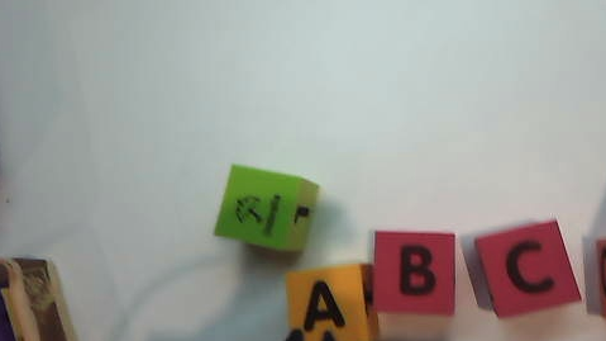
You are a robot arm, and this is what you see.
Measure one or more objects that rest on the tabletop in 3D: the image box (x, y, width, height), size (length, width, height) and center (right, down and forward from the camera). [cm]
green block: [215, 165, 104, 86], [5.6, 4.9, 5.0], [-2.0, 2.8, 42.1] cm

